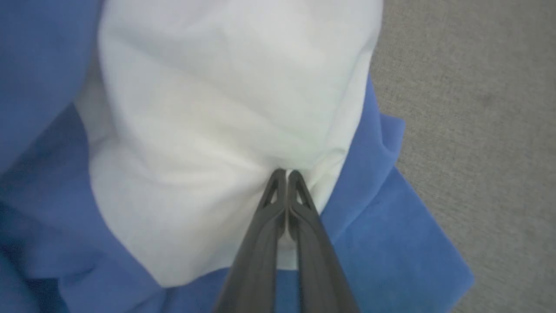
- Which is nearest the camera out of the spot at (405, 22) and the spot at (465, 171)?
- The spot at (465, 171), I think.
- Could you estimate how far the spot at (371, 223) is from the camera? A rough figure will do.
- I'd say 10 cm.
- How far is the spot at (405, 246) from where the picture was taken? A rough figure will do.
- Roughly 10 cm.
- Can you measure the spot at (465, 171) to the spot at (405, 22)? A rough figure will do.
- About 10 cm.
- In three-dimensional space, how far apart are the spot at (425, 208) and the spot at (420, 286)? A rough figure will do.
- Estimated: 3 cm.
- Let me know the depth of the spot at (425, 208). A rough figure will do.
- It's roughly 10 cm from the lens.
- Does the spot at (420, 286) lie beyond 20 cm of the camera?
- Nope.
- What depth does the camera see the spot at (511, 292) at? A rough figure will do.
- 9 cm.
